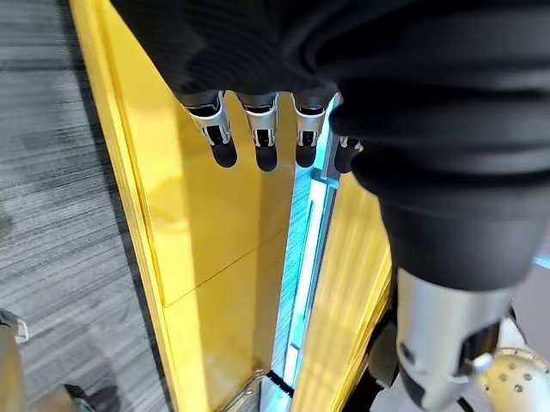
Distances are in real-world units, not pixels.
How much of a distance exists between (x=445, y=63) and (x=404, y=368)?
8.0cm

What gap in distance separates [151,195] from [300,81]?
32.0cm

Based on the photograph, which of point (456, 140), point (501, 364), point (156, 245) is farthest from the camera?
point (156, 245)

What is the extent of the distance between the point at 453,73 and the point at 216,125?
4.55 inches

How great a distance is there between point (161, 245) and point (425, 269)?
390mm

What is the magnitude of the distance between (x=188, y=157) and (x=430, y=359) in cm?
37.1

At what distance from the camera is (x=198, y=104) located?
10.9 centimetres

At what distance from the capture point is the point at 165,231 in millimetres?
387

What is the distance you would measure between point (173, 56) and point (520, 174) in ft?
0.275

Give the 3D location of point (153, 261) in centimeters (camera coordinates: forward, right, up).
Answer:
(39.0, -18.5, -5.8)

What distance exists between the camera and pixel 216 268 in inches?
20.84

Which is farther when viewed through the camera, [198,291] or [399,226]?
[198,291]

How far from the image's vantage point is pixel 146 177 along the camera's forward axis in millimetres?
330

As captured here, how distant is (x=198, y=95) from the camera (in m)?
0.099

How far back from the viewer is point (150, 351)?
679 millimetres

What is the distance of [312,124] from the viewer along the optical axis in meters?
0.147

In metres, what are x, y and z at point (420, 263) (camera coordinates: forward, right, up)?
(0.062, 0.032, -0.010)

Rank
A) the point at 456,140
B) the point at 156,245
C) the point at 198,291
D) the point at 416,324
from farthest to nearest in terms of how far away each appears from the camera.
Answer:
1. the point at 198,291
2. the point at 156,245
3. the point at 416,324
4. the point at 456,140

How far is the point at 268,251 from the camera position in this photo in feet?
2.329

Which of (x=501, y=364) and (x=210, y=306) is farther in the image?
(x=210, y=306)

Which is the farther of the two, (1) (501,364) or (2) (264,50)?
(1) (501,364)

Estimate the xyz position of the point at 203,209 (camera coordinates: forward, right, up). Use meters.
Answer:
(0.439, -0.127, 0.019)

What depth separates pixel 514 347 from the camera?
0.244 m
